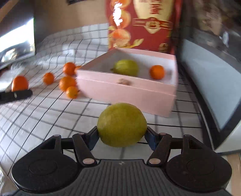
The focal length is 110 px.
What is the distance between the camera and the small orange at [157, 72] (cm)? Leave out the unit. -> 28.7
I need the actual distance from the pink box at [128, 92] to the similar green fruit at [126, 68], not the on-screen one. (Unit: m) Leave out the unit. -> 0.094
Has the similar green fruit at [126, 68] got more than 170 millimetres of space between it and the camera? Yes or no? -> Yes.
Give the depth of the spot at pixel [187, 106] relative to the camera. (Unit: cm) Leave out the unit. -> 22.1
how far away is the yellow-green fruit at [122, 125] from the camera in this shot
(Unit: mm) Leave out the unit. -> 107
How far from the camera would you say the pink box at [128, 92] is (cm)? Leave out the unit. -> 19.6
